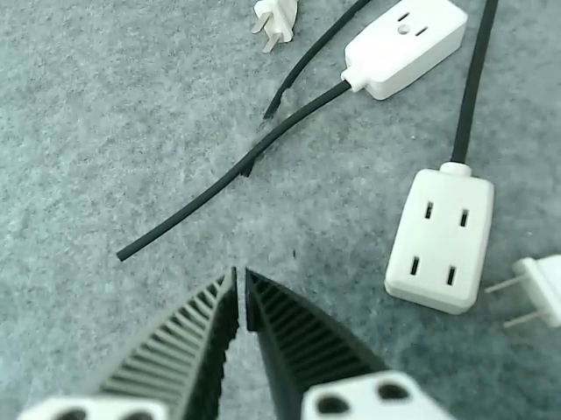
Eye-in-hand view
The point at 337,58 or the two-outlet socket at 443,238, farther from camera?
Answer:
point at 337,58
